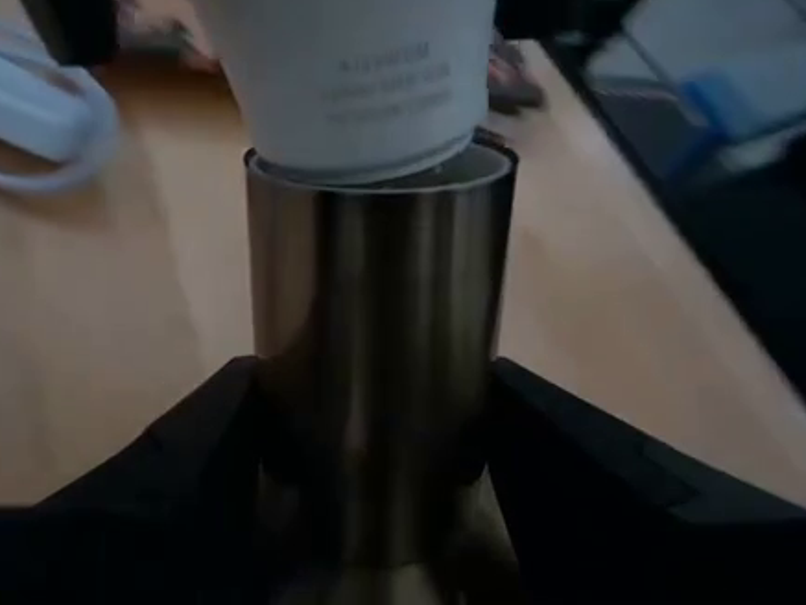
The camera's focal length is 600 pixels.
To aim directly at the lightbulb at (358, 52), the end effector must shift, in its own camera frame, up.
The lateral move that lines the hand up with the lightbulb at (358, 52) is 5 millimeters left.
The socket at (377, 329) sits 36 millimeters from the gripper's fingertips.
